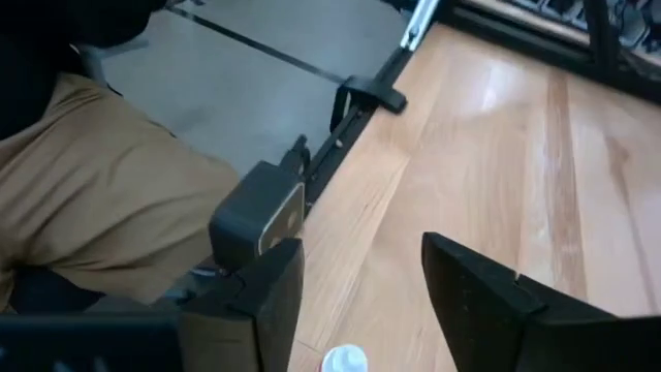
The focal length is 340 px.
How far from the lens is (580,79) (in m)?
0.430

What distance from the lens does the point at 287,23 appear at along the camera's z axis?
198.7 cm

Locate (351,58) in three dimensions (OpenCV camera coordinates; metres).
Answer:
(0.107, -0.714, 1.858)

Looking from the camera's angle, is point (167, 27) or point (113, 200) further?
point (167, 27)

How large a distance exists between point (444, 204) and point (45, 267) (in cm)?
51.2

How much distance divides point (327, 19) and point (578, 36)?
1.928m

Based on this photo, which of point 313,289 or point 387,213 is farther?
point 387,213

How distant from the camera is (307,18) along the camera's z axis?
81.96 inches

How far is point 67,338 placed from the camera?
1.41 inches

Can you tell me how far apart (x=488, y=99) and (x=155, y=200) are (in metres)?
0.426

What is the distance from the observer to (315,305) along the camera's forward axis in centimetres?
17.8

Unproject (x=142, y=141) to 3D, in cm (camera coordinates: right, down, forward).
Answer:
(-27.8, -6.8, 48.8)

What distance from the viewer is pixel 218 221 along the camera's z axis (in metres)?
0.141

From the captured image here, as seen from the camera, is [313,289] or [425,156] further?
[425,156]

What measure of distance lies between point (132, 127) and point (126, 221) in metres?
0.149

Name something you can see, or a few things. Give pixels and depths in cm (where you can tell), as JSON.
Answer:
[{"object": "black bracket", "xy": [258, 216], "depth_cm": 14.4}, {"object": "white cap", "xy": [344, 359]}]

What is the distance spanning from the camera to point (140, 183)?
0.453 metres

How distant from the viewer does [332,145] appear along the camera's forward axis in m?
0.263
